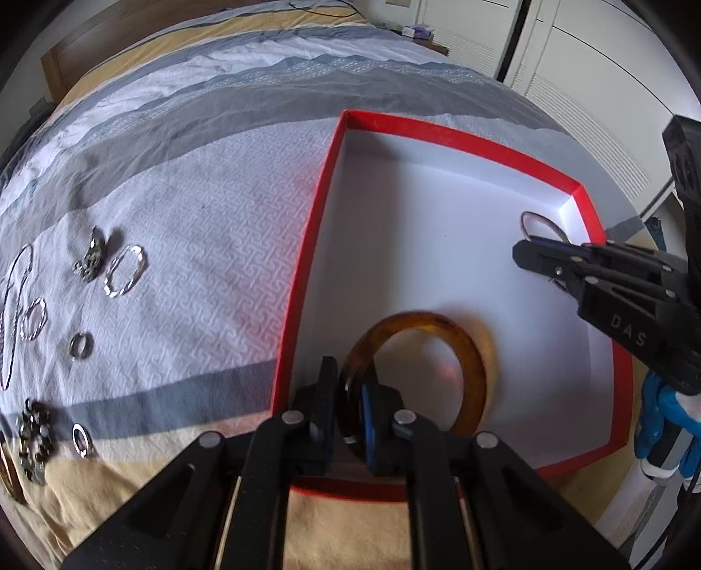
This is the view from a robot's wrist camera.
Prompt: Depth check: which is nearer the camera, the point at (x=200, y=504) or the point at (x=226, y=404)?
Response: the point at (x=200, y=504)

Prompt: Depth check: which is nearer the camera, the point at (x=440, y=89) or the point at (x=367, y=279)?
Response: the point at (x=367, y=279)

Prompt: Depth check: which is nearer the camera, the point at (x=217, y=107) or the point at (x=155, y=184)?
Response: the point at (x=155, y=184)

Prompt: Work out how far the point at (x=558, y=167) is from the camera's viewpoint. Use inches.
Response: approx. 8.6 inches

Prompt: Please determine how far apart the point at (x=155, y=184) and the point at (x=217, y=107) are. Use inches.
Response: approx. 5.2 inches

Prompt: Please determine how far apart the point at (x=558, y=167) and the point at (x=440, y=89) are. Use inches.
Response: approx. 7.4 inches

